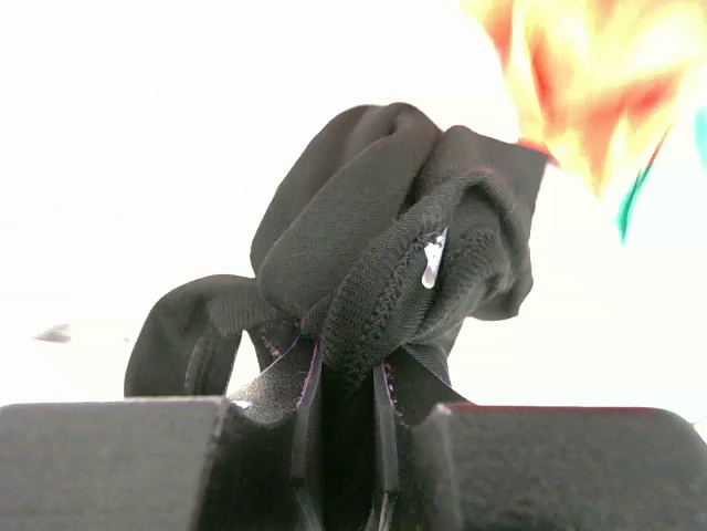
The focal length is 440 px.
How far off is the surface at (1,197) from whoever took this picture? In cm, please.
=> Around 36.4 cm.
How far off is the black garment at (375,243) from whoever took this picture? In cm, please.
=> Around 10.4 cm.
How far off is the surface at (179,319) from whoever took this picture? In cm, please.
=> Around 15.8 cm.
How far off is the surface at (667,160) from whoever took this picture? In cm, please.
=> Around 30.8 cm.
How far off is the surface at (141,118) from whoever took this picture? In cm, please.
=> Around 38.0 cm.
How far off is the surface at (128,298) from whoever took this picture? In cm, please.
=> Around 35.2 cm.
